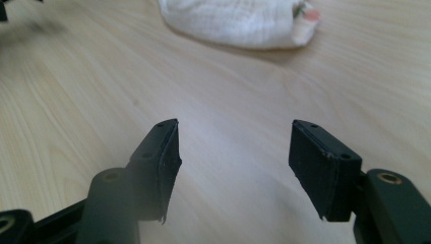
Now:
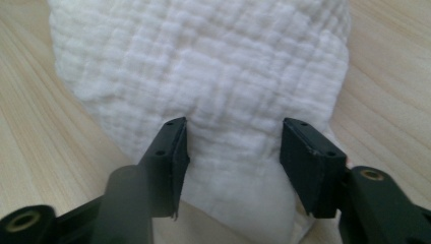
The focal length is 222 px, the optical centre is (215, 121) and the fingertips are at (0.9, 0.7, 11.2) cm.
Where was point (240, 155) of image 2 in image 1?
[266, 9]
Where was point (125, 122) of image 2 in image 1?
[205, 13]
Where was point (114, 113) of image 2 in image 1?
[200, 11]
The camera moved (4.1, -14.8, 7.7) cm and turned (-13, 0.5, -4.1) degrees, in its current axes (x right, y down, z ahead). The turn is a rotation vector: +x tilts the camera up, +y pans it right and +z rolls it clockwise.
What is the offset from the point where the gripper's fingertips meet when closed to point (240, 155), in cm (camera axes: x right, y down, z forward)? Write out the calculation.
Match in image 1: (266, 9)
Lens distortion: small
Without the rotation = (266, 9) rotated by (13, -0.5, 4.1) degrees = (283, -58)
Parallax in y = -58 - 155 = -213 px
Pixels from centre = -58 - 121 = -179 px
Depth = (focal length · move down - pixels from centre · move ahead) / parallax = (222 · (-14.8) - (-179) · 7.7) / (-213) = (-3285.6 - (-1378.3)) / (-213) = -1907.3 / (-213) = 9.0 cm
Right of the camera = (x - centre x) · depth / focal length = (240 - 215) · 9.0 / 222 = 1.0 cm
Down from the camera = (y - centre y) · depth / focal length = (155 - 121) · 9.0 / 222 = 1.4 cm
Offset = (right, down, depth) - fingertips = (1.0, 1.4, 9.0) - (0.9, 0.7, 11.2) = (0.1, 0.7, -2.2) cm
Between the fingers? yes
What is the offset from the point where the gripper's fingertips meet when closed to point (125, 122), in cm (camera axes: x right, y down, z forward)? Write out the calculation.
Match in image 1: (205, 13)
Lens distortion: small
Without the rotation = (205, 13) rotated by (13, -0.5, 4.1) degrees = (212, -59)
Parallax in y = -59 - 122 = -181 px
Pixels from centre = -59 - 121 = -180 px
Depth = (focal length · move down - pixels from centre · move ahead) / parallax = (222 · (-14.8) - (-180) · 7.7) / (-181) = (-3285.6 - (-1386)) / (-181) = -1899.6 / (-181) = 10.5 cm
Right of the camera = (x - centre x) · depth / focal length = (125 - 215) · 10.5 / 222 = -4.3 cm
Down from the camera = (y - centre y) · depth / focal length = (122 - 121) · 10.5 / 222 = 0.0 cm
Offset = (right, down, depth) - fingertips = (-4.3, 0.0, 10.5) - (0.9, 0.7, 11.2) = (-5.2, -0.7, -0.7) cm
Between the fingers? no
